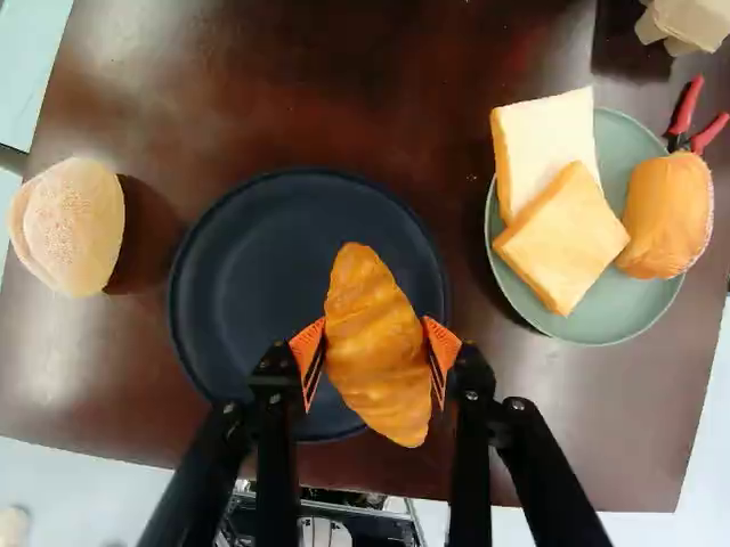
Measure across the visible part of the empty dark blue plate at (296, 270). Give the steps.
True size ~ 24.7 cm
Endpoints: (169, 322), (419, 221)
Size in pixels = sqrt((419 - 169)**2 + (322 - 221)**2) = 270 px
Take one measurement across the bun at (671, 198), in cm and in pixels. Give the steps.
True size ~ 13.2 cm
Endpoints: (657, 278), (680, 149)
Size in pixels = sqrt((680 - 657)**2 + (278 - 149)**2) = 131 px
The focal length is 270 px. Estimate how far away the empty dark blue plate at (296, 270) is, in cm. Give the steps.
Distance from the camera = focal length * true size / size in pixels = 270 * 24.7 / 270 = 24.7 cm
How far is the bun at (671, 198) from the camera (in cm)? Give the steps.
Distance from the camera = focal length * true size / size in pixels = 270 * 13.2 / 131 = 27.2 cm
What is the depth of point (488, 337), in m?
0.294
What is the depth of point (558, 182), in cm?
25.9
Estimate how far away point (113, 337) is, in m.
0.246
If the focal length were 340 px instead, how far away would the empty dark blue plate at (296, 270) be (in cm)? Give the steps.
Distance from the camera = focal length * true size / size in pixels = 340 * 24.7 / 270 = 31.1 cm
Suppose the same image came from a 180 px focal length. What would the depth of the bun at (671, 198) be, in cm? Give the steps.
Distance from the camera = focal length * true size / size in pixels = 180 * 13.2 / 131 = 18.1 cm
